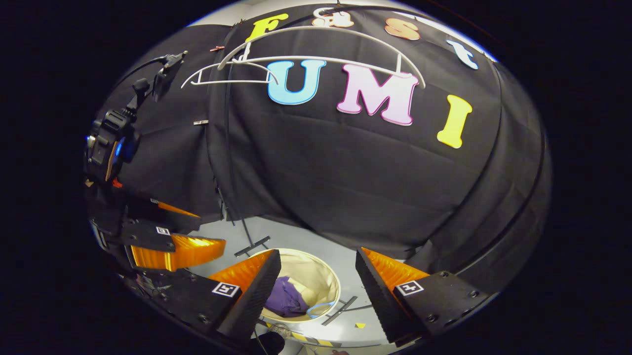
Estimate depth: point (271, 69).
A) 32 centimeters B) 61 centimeters
B
Which has the lower depth value, point (323, 202) or point (441, 159)?
A) point (323, 202) B) point (441, 159)
B
Checking: how far is point (394, 248) from my camera right now?
A) 49 centimeters B) 71 centimeters C) 34 centimeters D) 103 centimeters
D
I want to know how far point (441, 159) is from point (394, 248).
A) 45 centimeters B) 84 centimeters
B
How far does the camera sit from point (234, 182)?
A) 68 centimeters B) 103 centimeters C) 30 centimeters D) 45 centimeters
B
